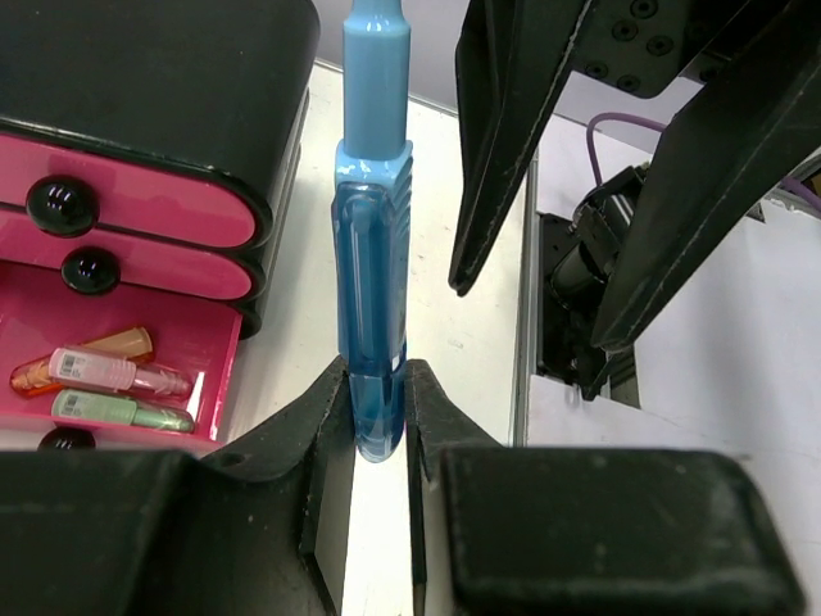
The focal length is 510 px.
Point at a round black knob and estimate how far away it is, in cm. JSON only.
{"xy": [60, 204], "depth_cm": 23.7}
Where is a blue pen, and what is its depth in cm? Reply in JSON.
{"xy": [372, 204], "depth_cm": 8.4}
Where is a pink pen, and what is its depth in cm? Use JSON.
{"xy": [75, 366], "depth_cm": 31.8}
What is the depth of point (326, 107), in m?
0.56
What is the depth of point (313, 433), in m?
0.09
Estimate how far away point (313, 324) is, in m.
0.42
